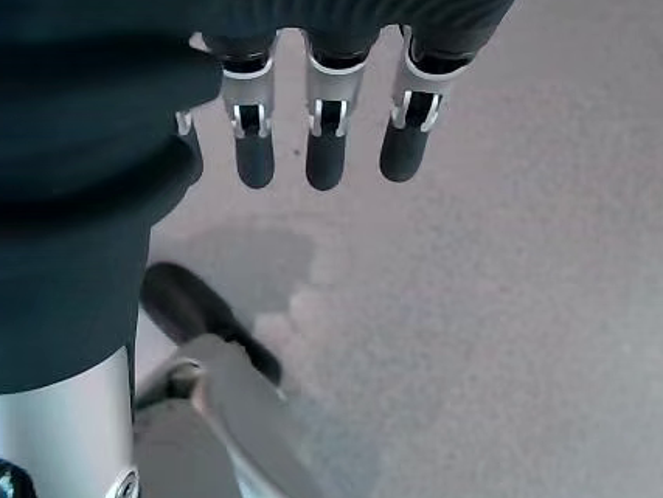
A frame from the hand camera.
What's the range from the camera to the surface at (114,191) in millimeters? Tell me briefly. -> It's about 64 mm away.
Check whether the distance from the camera to the surface at (624,100) is below 1000 mm. Answer yes or no. -> yes
From this vantage point, how far off is the surface at (345,5) in millimeters? Tell me briefly. -> I'd say 94 mm.
What's the camera's distance to the surface at (614,213) in millimeters? Tell me briefly. -> It's about 613 mm away.
